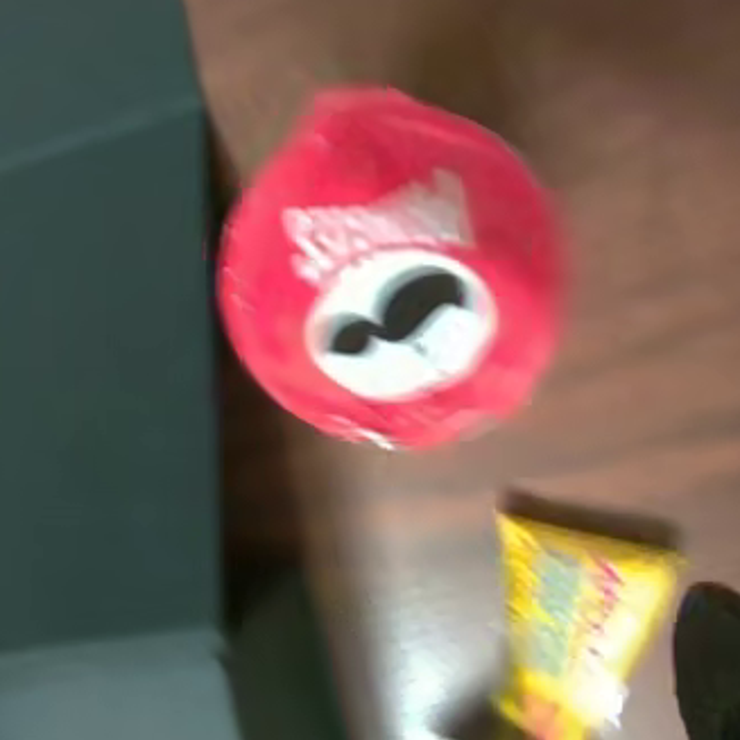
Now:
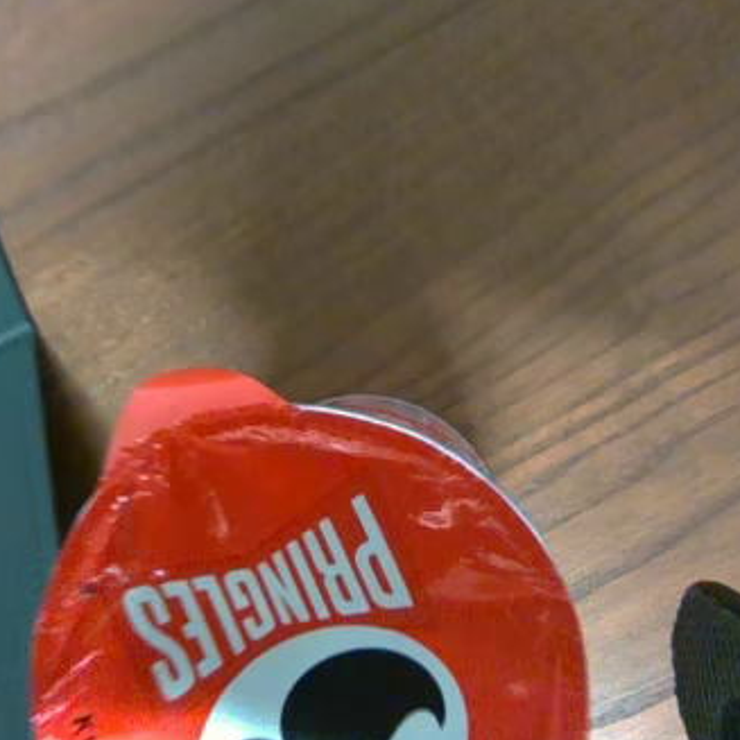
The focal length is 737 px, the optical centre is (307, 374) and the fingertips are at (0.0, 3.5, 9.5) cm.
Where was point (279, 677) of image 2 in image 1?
[375, 275]
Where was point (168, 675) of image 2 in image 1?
[304, 262]
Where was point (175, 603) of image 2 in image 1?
[314, 219]
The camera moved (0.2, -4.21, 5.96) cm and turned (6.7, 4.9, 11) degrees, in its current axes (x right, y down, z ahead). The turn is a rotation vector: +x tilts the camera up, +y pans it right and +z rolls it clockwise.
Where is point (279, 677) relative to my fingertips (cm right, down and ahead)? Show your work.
Same point in image 1: (375, 275)
Lens distortion: small
With the camera's turn undone = (375, 275) rotated by (-6.7, -4.9, -11) degrees = (300, 356)
Shift in y = 356 − 677 = -321 px
Pixels from centre = 356 − 374 = -18 px
Depth = (focal length × move down − pixels from centre × move ahead) ÷ shift = (737 × (-4.21) − (-18) × 5.96) ÷ (-321) = (-3102.77 − (-107.28)) ÷ (-321) = -2995.49 ÷ (-321) = 9.3 cm
Right of the camera = (x − centre x) × depth ÷ focal length = (279 − 307) × 9.3 ÷ 737 = -0.4 cm
Down from the camera = (y − centre y) × depth ÷ focal length = (677 − 374) × 9.3 ÷ 737 = 3.8 cm
Offset = (right, down, depth) − fingertips = (-0.4, 3.8, 9.3) − (0.0, 3.5, 9.5) = (-0.4, 0.3, -0.2) cm
Is that point where the fingertips would close? yes
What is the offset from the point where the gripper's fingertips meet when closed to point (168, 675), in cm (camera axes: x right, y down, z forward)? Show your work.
Same point in image 1: (304, 262)
Lens distortion: small
With the camera's turn undone = (304, 262) rotated by (-6.7, -4.9, -11) degrees = (228, 357)
Shift in y = 357 − 675 = -318 px
Pixels from centre = 357 − 374 = -17 px
Depth = (focal length × move down − pixels from centre × move ahead) ÷ shift = (737 × (-4.21) − (-17) × 5.96) ÷ (-318) = (-3102.77 − (-101.32)) ÷ (-318) = -3001.45 ÷ (-318) = 9.4 cm
Right of the camera = (x − centre x) × depth ÷ focal length = (168 − 307) × 9.4 ÷ 737 = -1.8 cm
Down from the camera = (y − centre y) × depth ÷ focal length = (675 − 374) × 9.4 ÷ 737 = 3.8 cm
Offset = (right, down, depth) − fingertips = (-1.8, 3.8, 9.4) − (0.0, 3.5, 9.5) = (-1.8, 0.3, -0.1) cm
Is that point where the fingertips would close? yes
